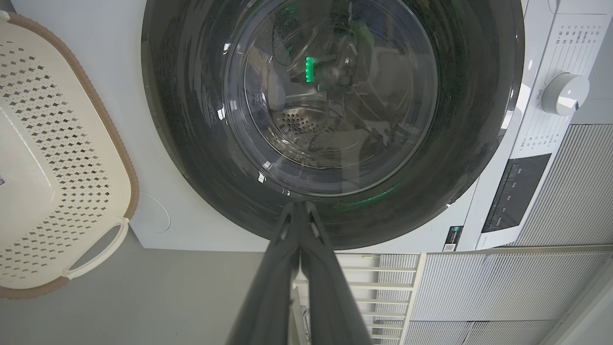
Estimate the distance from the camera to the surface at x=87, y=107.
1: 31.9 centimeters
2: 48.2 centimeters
1

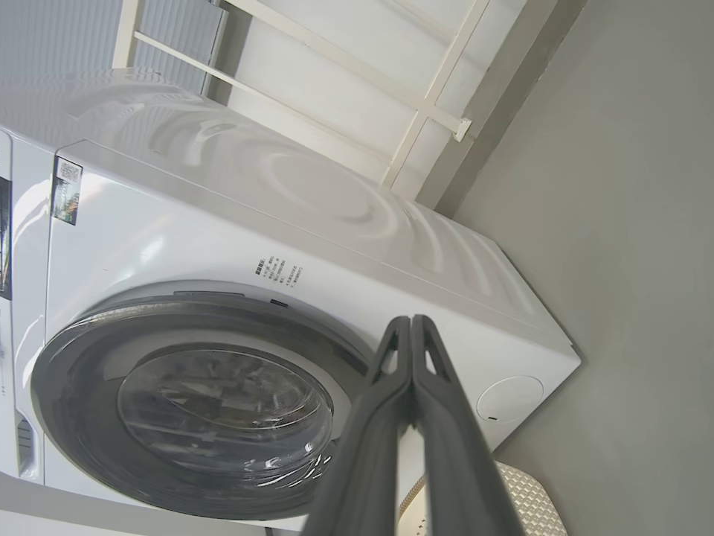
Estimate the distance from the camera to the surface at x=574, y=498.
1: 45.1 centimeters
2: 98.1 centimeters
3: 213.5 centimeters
1

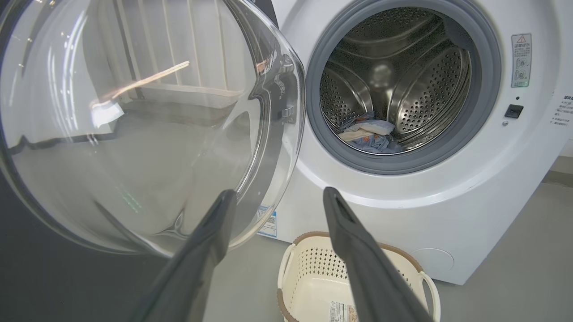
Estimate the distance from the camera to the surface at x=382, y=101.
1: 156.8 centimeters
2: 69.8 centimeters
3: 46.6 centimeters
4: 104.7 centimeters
2

